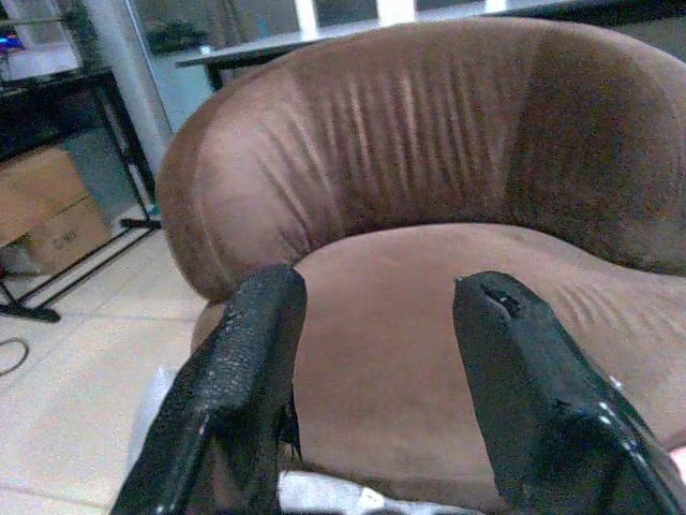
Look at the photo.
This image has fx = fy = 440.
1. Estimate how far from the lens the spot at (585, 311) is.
56.8 cm
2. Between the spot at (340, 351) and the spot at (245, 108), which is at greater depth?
the spot at (245, 108)
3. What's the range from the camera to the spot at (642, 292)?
60.4 cm
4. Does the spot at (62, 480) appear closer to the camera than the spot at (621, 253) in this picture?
no
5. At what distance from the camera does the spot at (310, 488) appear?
47.4 cm
